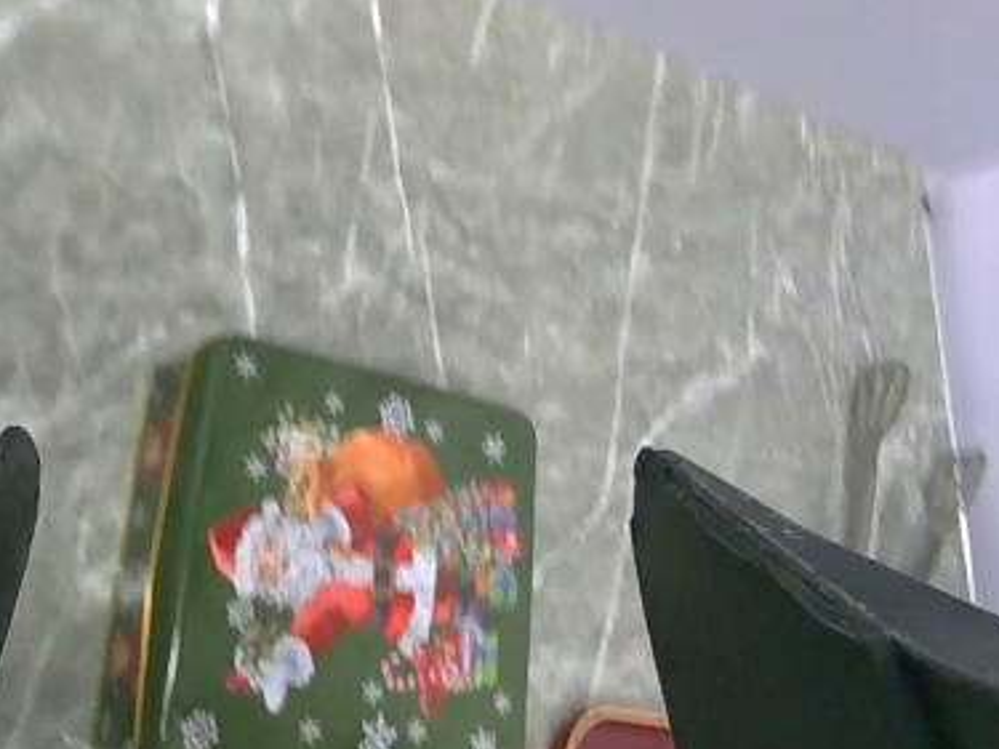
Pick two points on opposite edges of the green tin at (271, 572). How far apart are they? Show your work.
Real size ≈ 17.7 cm
Opposite edges: (124, 550), (529, 613)
Apparent size = √((529 - 124)² + (613 - 550)²) = 410 px
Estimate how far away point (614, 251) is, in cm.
64.0
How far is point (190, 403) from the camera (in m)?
0.40
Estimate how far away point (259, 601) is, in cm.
39.3
